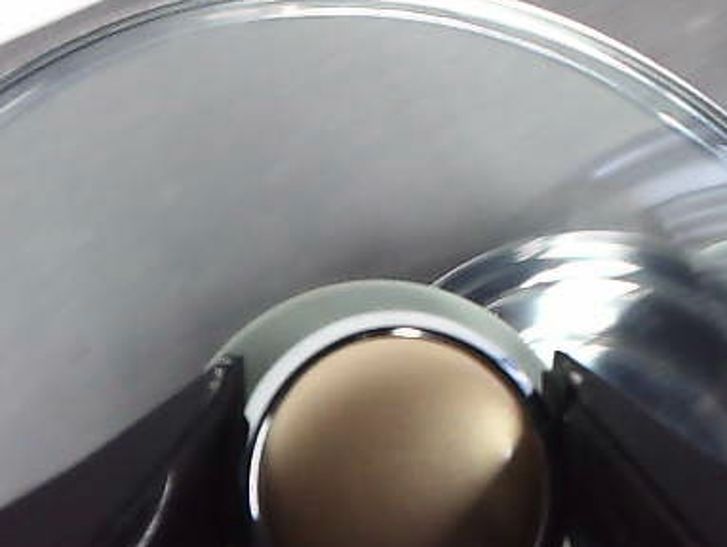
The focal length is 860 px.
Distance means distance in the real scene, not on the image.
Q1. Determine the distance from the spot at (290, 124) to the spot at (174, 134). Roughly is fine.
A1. Around 7 centimetres.

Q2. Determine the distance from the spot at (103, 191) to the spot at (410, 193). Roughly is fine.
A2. Around 19 centimetres.

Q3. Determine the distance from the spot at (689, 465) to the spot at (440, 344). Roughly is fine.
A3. Around 3 centimetres.

